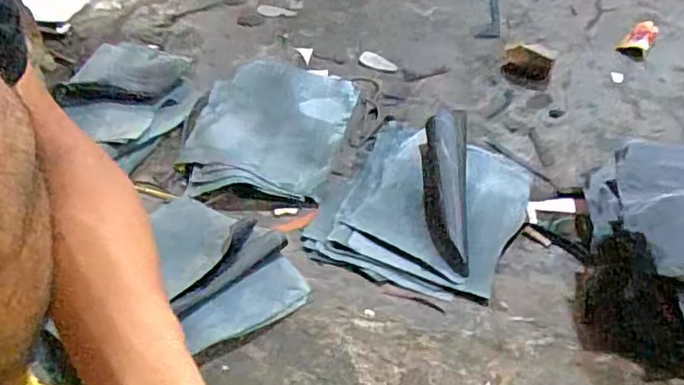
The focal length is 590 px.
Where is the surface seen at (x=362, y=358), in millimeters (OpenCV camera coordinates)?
(22, 175, 618)

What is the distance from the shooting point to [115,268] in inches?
13.14

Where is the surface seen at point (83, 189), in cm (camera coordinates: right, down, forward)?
(-15.9, -0.2, 36.1)

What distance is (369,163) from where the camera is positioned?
869 mm

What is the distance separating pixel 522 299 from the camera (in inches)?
27.91

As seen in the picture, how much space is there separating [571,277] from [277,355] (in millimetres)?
388

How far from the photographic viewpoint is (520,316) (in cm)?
67.1

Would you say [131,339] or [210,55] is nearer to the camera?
[131,339]

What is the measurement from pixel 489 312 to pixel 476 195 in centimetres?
20.1

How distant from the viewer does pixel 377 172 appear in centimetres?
85.7

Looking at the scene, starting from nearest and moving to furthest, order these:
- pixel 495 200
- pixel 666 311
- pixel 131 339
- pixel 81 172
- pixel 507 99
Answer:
1. pixel 131 339
2. pixel 81 172
3. pixel 666 311
4. pixel 495 200
5. pixel 507 99

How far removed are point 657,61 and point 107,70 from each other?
3.085ft

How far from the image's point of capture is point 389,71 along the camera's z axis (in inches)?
40.14

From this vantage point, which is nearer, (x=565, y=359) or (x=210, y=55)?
(x=565, y=359)

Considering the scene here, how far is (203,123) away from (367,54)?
31.6 centimetres

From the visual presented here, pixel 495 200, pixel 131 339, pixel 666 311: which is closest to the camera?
pixel 131 339

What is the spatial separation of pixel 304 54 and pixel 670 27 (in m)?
0.69

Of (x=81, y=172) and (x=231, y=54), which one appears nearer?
(x=81, y=172)

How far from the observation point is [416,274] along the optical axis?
71.2cm

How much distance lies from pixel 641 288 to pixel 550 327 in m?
0.10

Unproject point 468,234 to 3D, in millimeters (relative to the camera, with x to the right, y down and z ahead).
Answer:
(165, 55, 768)

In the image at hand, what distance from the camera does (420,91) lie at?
979 millimetres

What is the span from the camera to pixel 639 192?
2.058ft
